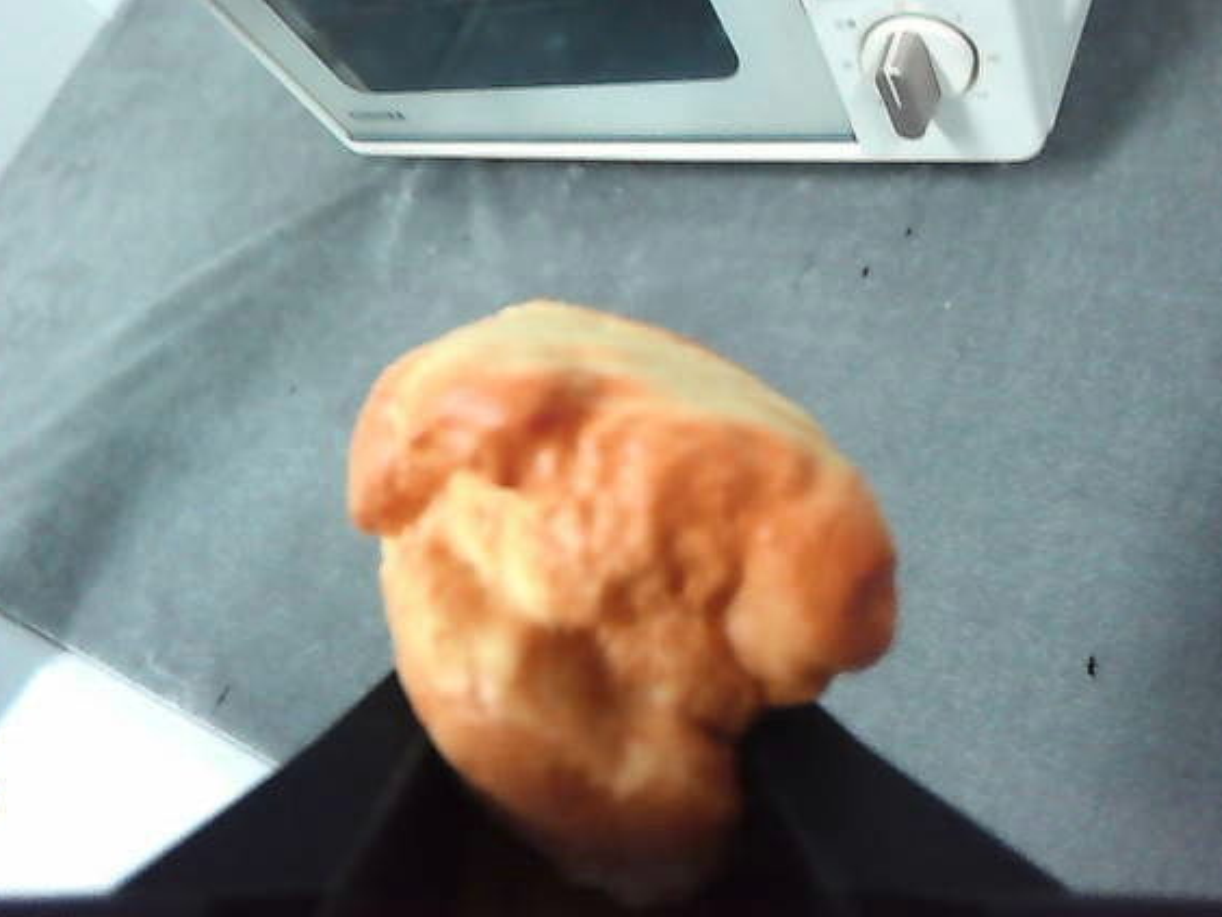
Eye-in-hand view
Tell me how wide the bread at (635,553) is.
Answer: Around 0.045 m, I'd say.
